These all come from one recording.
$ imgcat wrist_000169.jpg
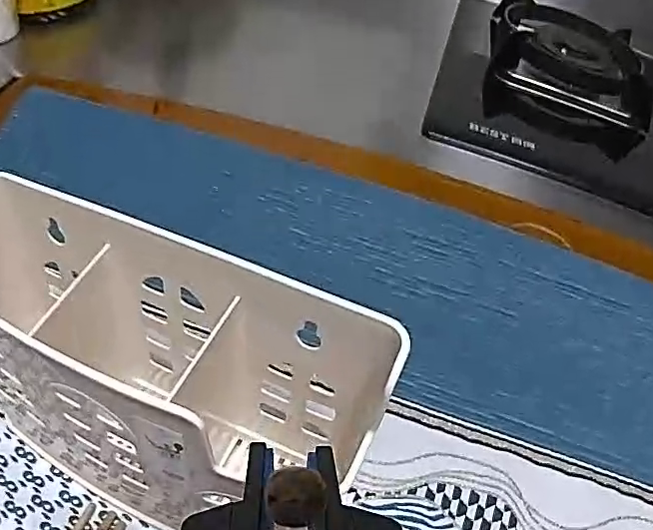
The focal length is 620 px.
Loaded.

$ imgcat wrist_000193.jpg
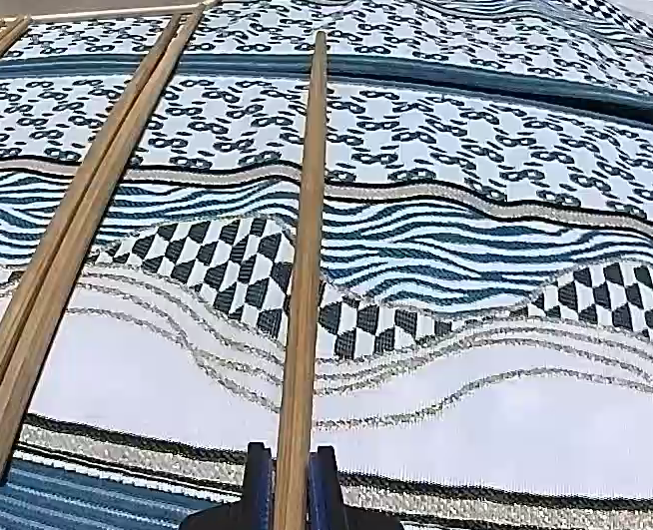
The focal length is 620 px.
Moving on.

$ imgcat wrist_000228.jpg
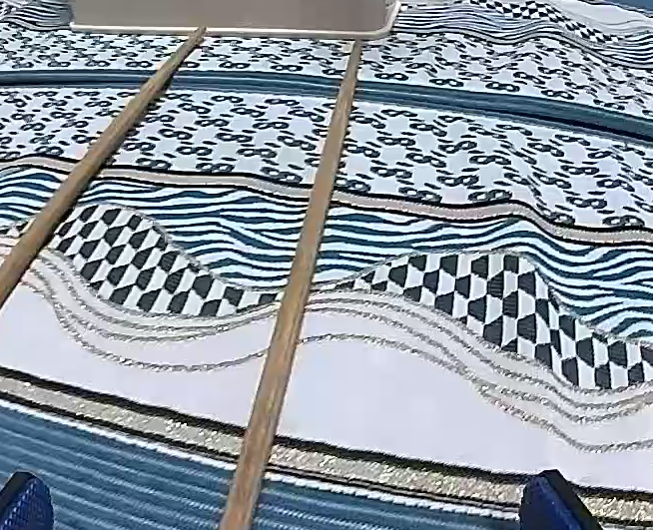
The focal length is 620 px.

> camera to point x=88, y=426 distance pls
0.150 meters.
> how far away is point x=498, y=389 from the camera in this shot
0.156 meters.
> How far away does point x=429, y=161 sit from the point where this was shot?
0.228 meters.
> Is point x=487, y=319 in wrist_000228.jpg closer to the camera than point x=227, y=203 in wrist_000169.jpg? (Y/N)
Y.
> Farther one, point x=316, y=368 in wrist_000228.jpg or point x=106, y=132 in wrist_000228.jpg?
Point x=106, y=132 in wrist_000228.jpg.
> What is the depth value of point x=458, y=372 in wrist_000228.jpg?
0.161 meters.
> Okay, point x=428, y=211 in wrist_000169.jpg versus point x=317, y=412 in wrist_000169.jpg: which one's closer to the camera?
Point x=317, y=412 in wrist_000169.jpg.
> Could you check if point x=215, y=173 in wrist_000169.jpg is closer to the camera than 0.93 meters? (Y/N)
Y.
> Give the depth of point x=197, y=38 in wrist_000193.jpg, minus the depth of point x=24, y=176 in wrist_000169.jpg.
-0.185 meters.
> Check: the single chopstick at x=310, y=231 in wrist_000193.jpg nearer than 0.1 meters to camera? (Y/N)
N.
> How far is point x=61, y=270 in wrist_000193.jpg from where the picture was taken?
0.163 meters.
